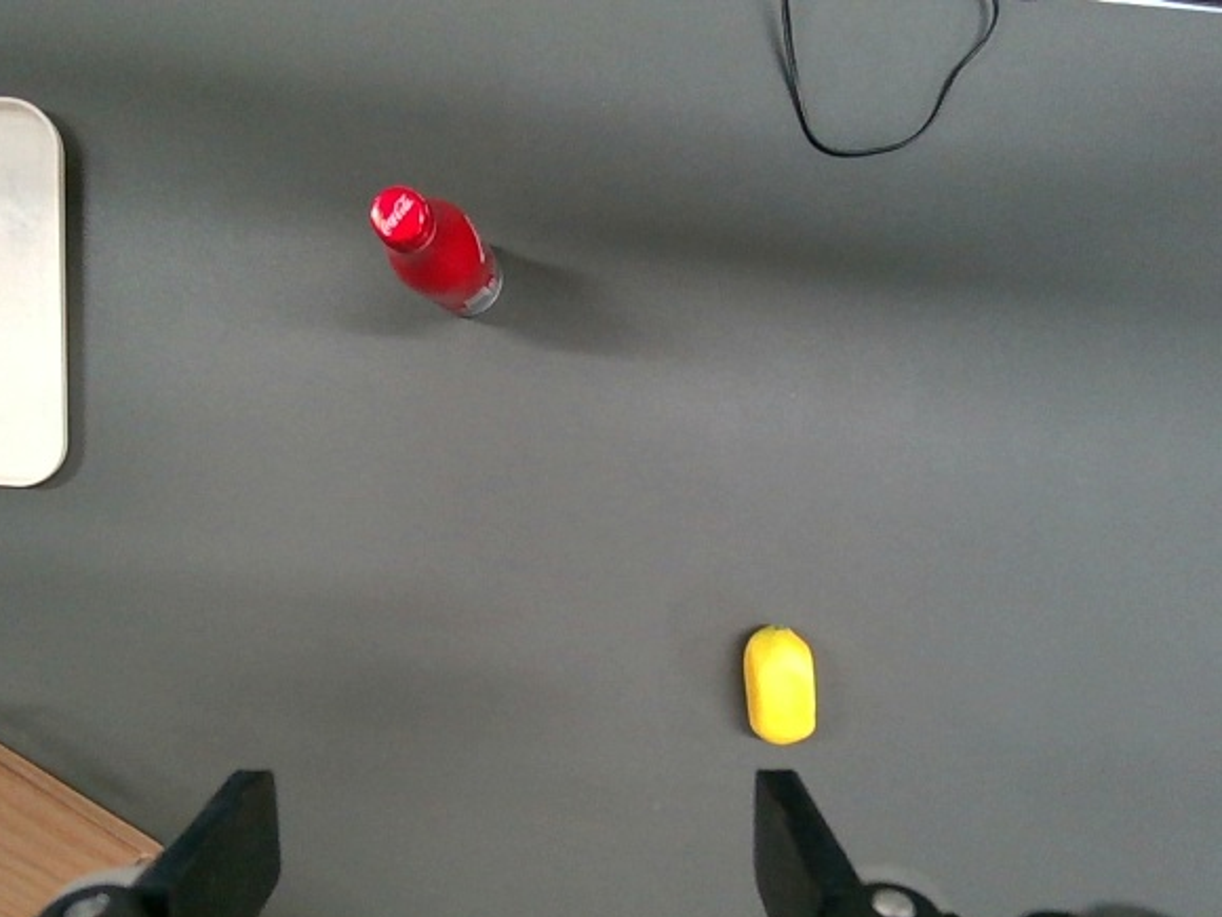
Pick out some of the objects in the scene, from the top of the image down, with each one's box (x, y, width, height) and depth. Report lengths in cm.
red bottle: [371, 186, 130, 130]; 40.9 cm
yellow block: [744, 626, 71, 118]; 55.4 cm

